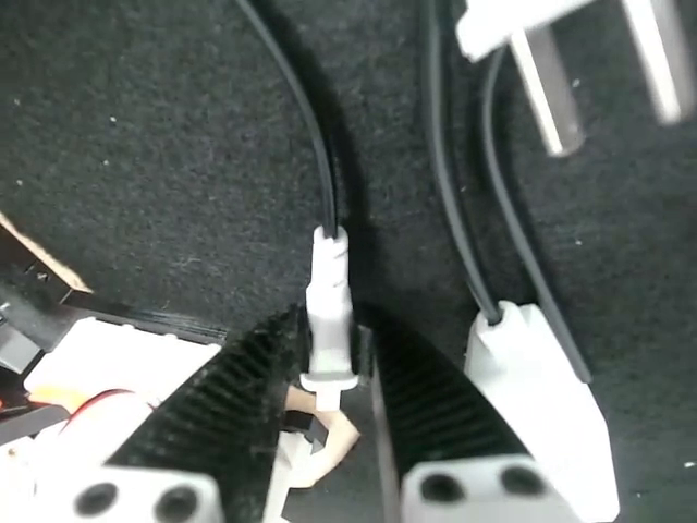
Is the spot at pixel (115, 125) located more distant from the camera compared to the spot at pixel (528, 60)? Yes.
I want to know how far the socket block at pixel (539, 387) is from the camera. Measure in cm. A rough figure will do. 11 centimeters.
The spot at pixel (488, 275) is how far from the camera in cm? A rough figure will do. 11 centimeters.
